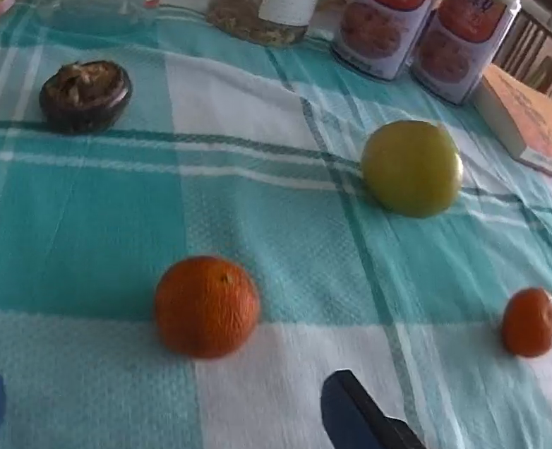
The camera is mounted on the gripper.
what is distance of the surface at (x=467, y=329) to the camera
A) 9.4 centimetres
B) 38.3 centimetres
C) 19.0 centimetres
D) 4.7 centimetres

C

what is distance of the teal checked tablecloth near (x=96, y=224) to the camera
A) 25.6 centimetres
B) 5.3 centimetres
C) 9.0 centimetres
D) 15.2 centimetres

D

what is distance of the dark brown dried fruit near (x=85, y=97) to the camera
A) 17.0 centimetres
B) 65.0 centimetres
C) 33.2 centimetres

A

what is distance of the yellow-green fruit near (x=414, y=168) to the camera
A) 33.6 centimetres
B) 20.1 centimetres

B

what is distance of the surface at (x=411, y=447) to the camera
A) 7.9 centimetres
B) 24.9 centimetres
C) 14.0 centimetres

A

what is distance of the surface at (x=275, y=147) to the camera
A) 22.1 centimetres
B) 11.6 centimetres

A

